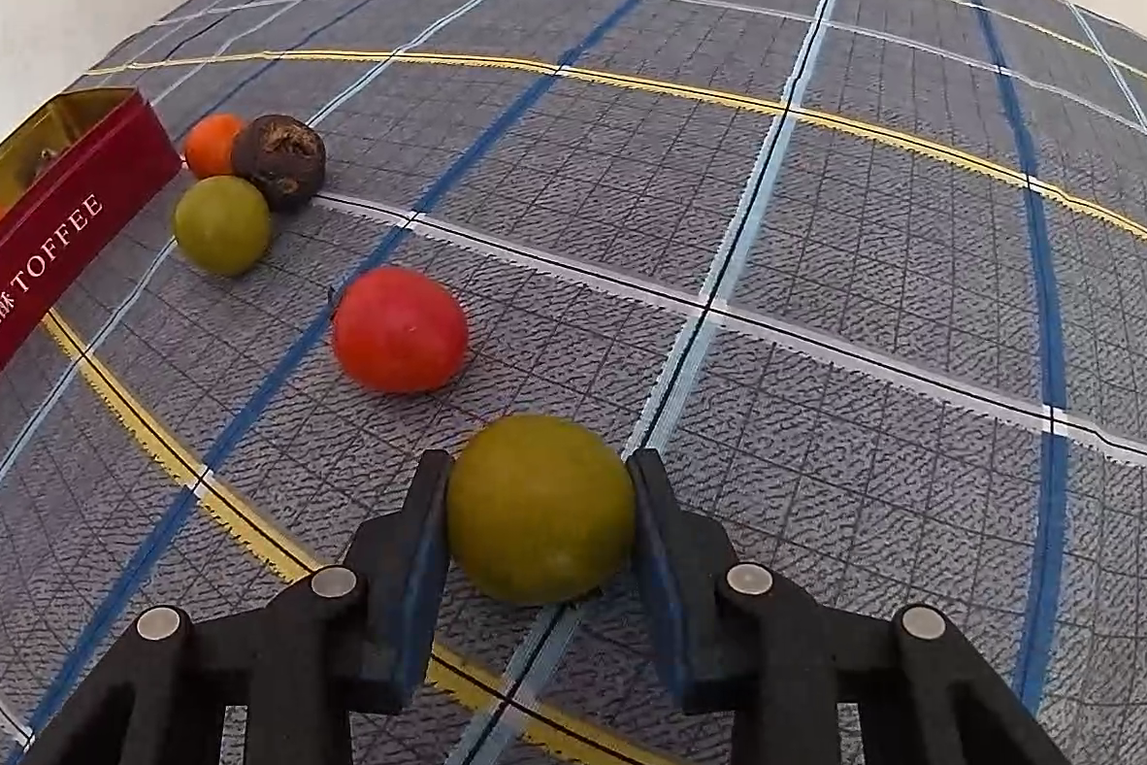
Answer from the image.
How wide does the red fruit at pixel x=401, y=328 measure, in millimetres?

About 34 millimetres

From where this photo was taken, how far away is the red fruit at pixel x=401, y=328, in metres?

About 0.138 metres

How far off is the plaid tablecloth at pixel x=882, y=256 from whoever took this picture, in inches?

About 6.2 inches

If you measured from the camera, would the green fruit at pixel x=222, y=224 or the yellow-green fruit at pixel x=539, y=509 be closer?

The yellow-green fruit

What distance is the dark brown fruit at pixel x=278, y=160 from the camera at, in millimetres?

About 201 millimetres

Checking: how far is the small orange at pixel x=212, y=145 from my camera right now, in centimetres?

About 21.0 centimetres

